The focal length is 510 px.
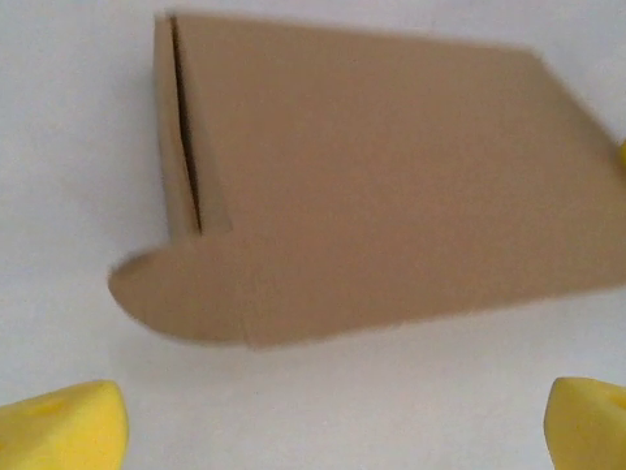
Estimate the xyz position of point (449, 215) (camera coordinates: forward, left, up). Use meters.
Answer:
(0.233, -0.063, 0.009)

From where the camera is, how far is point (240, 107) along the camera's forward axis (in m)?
0.235

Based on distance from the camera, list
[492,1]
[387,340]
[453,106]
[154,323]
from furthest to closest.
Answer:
[492,1], [387,340], [453,106], [154,323]

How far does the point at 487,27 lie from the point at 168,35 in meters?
0.298

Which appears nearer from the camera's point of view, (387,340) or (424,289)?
(424,289)

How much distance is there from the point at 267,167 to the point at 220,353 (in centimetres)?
11.2

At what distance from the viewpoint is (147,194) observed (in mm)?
289

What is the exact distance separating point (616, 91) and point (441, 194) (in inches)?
13.63

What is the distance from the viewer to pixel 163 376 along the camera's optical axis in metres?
0.264

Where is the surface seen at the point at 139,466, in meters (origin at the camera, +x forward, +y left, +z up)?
(0.248, 0.082, -0.110)

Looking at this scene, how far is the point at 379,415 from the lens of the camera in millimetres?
296

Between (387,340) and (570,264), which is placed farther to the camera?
(387,340)

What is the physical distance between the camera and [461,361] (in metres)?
0.325

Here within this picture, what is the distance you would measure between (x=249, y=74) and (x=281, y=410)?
0.577 feet

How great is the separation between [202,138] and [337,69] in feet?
0.295

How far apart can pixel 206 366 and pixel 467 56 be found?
246mm

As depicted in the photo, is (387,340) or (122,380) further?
(387,340)

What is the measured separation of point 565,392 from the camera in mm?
88

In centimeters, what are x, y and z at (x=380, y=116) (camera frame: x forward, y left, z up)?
(26.0, -3.5, 6.1)

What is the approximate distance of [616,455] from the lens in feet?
0.238

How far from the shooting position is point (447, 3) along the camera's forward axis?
0.427 m

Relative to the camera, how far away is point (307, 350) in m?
0.293

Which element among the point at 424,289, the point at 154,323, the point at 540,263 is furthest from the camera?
the point at 540,263
